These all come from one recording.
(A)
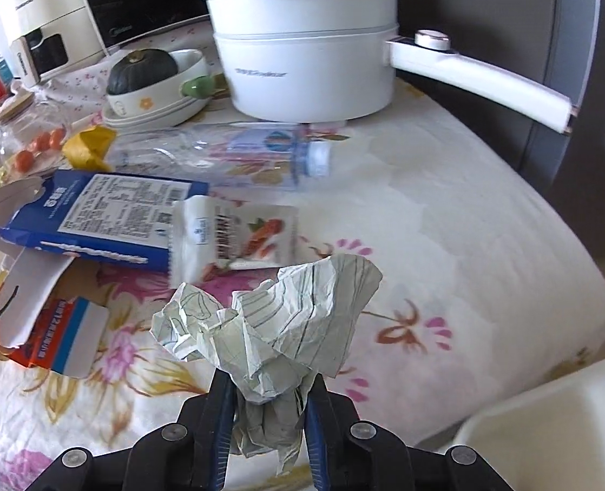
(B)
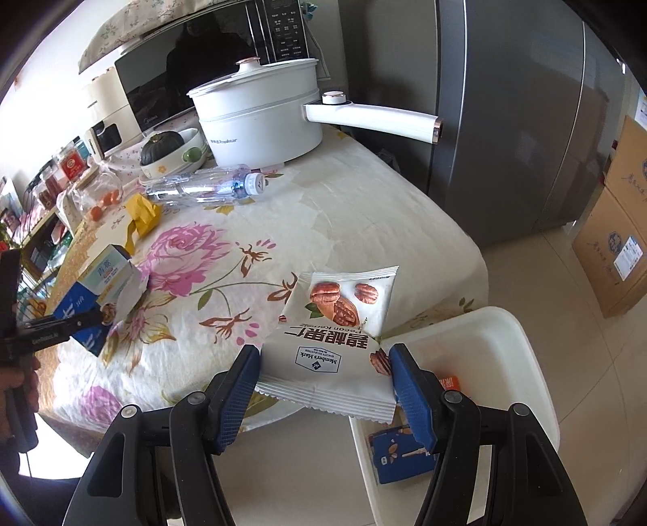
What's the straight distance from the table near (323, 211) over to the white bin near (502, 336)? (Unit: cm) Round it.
approx. 28 centimetres
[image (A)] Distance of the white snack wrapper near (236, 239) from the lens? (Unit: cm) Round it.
approx. 24 centimetres
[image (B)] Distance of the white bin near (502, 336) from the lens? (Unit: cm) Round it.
approx. 25 centimetres
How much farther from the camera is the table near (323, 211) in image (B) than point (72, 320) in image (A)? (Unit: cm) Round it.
9 centimetres
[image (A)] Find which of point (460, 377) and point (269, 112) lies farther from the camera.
point (269, 112)
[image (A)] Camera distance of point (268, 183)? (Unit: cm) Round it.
approx. 30 centimetres
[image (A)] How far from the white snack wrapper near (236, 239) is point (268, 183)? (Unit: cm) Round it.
approx. 8 centimetres
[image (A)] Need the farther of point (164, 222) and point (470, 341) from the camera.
point (164, 222)
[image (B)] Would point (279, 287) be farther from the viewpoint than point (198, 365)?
yes
